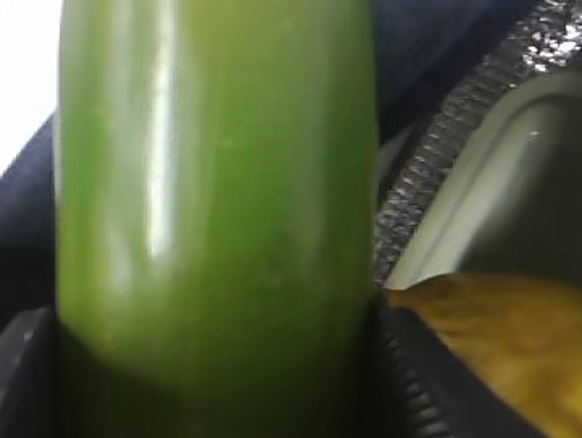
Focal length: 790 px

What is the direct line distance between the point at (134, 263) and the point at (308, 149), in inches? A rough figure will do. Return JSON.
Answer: {"answer_in": 1}
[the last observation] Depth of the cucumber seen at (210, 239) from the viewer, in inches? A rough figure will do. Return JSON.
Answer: {"answer_in": 4}
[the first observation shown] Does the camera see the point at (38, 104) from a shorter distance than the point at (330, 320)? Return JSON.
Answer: {"answer": false}
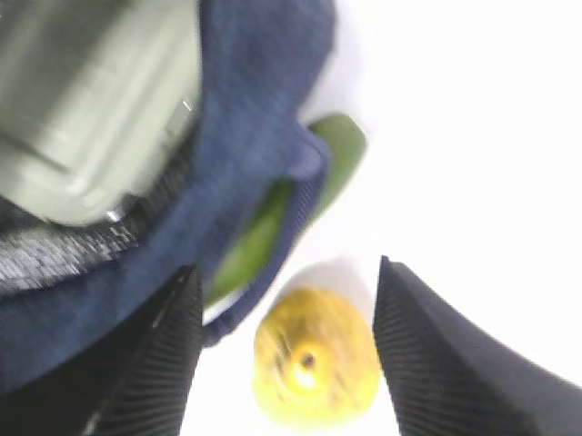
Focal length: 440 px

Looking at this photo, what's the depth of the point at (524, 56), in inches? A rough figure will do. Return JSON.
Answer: {"answer_in": 10}
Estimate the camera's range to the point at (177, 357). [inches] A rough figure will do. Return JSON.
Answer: {"answer_in": 4}
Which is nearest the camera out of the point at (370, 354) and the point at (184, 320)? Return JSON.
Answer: {"answer": "point at (184, 320)"}
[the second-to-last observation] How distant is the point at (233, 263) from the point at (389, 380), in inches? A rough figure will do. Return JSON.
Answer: {"answer_in": 1}
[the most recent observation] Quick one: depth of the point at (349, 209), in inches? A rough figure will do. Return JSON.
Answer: {"answer_in": 10}
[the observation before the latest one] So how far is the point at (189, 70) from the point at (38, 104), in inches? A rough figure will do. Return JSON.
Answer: {"answer_in": 19}
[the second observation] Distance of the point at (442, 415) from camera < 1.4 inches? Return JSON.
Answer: {"answer": false}
